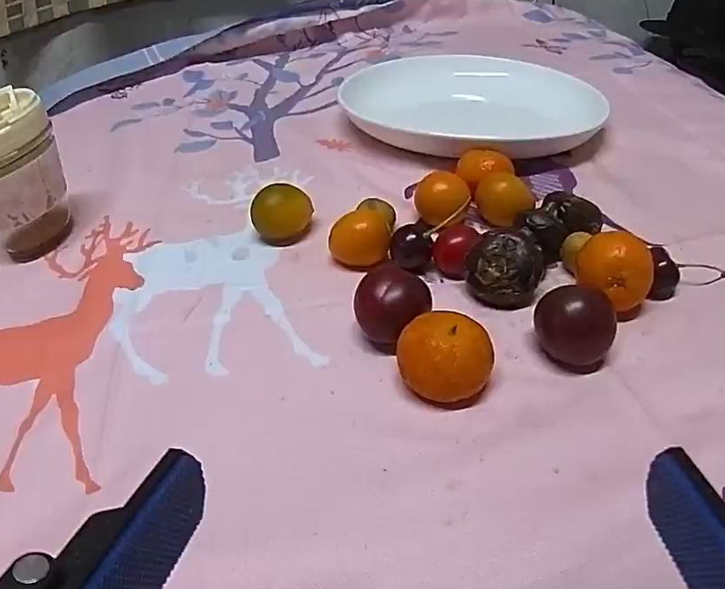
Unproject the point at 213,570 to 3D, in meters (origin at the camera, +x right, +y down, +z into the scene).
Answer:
(-0.060, 0.105, 0.184)

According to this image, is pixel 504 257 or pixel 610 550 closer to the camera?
pixel 610 550

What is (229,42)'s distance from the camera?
69.9 cm

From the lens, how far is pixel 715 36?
43.28 inches

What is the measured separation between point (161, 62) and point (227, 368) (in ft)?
1.855

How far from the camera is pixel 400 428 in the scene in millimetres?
236

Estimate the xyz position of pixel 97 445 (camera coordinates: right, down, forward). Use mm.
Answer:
(-133, 73, 238)

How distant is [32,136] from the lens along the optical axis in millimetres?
334

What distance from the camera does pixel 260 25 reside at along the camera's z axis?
70.8cm

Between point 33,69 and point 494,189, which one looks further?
point 33,69

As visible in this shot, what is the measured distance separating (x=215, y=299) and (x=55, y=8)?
1.212 meters

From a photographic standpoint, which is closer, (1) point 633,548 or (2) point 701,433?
(1) point 633,548

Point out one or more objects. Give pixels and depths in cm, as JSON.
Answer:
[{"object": "empty white oval plate", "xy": [473, 105], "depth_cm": 52.9}, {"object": "pink deer-print cloth", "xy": [344, 560], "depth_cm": 18.3}, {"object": "cream lid", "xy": [2, 123], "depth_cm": 31.3}, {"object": "greenish citrus", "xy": [280, 213], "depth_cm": 34.6}]

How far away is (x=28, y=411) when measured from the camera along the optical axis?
0.256 m

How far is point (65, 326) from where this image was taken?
308 mm

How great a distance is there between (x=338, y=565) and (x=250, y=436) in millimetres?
79

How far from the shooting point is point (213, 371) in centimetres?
27.3

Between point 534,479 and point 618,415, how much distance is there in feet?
0.182
